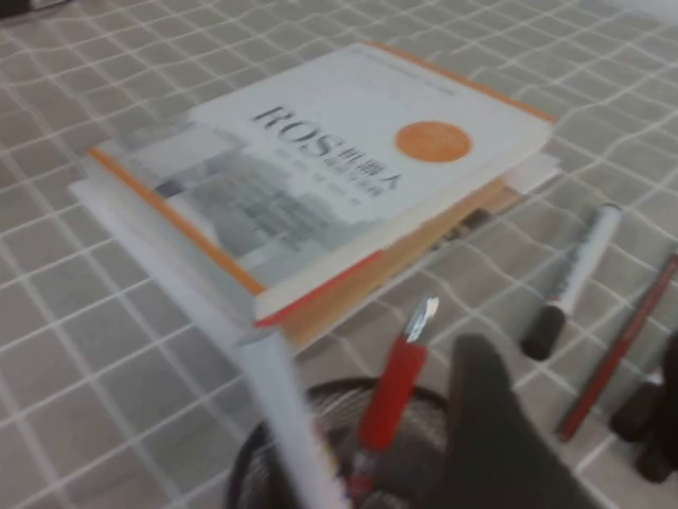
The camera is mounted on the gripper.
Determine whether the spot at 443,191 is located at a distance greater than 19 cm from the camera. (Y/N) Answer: Y
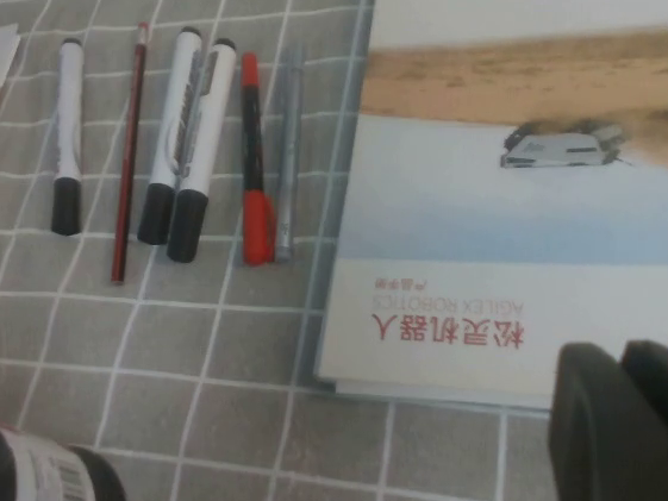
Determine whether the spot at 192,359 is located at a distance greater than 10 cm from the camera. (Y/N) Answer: Y
